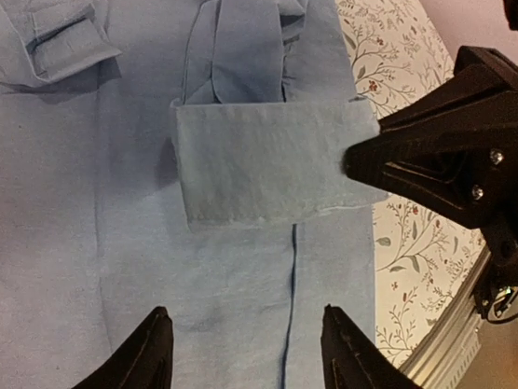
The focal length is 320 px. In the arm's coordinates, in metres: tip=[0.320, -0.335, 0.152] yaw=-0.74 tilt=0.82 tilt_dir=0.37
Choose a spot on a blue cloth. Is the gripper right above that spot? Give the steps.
Blue cloth: pixel (91, 34)
Going straight down, the gripper lands at: (164, 277)
Offset right in the picture ≈ -0.080 m
Offset up in the picture ≈ 0.188 m
Picture right, in the arm's axes = (cos(yaw), sin(yaw)) = (cos(-0.74), sin(-0.74)) = (0.738, -0.674)
Picture up, in the arm's axes = (-sin(yaw), cos(yaw)) = (0.674, 0.738)
Move = offset right · picture right + offset up · picture up = -0.080 · (0.738, -0.674) + 0.188 · (0.674, 0.738) = (0.068, 0.193) m
Target = tip + move = (0.320, -0.335) + (0.068, 0.193) = (0.388, -0.142) m
Distance to move = √(0.068² + 0.193²) = 0.205 m
Lined up (within 0.02 m)? 0.205 ≥ 0.02, so no
